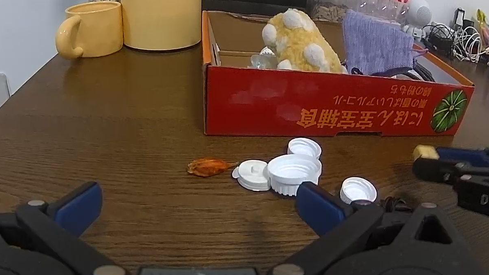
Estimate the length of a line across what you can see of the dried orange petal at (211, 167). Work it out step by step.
Physical size ≈ 3.6 cm
Edge pixels: (187, 167), (231, 167)
Size in pixels = 231 − 187 = 44 px
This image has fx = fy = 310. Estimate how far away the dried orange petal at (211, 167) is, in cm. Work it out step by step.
Distance = focal length × physical size / size in pixels = 310 × 3.6 / 44 = 25.4 cm
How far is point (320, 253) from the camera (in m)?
0.067
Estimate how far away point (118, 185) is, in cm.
22.9
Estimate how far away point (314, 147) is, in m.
0.258
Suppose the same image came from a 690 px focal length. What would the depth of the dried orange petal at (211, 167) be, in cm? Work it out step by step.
Distance = focal length × physical size / size in pixels = 690 × 3.6 / 44 = 56.5 cm
